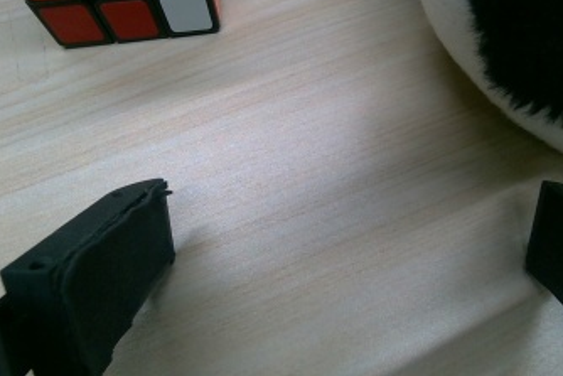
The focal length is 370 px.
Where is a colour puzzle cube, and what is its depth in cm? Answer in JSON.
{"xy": [96, 9], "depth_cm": 11.6}
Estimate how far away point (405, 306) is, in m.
0.091
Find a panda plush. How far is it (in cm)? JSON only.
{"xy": [558, 37], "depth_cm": 5.3}
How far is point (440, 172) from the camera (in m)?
0.107
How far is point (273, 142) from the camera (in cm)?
11.2
